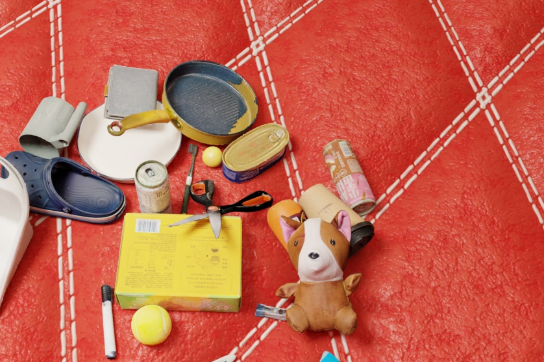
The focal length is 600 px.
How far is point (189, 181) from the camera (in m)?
1.140
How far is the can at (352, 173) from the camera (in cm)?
113.1
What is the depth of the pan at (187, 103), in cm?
114.2
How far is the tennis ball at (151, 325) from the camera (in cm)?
97.8
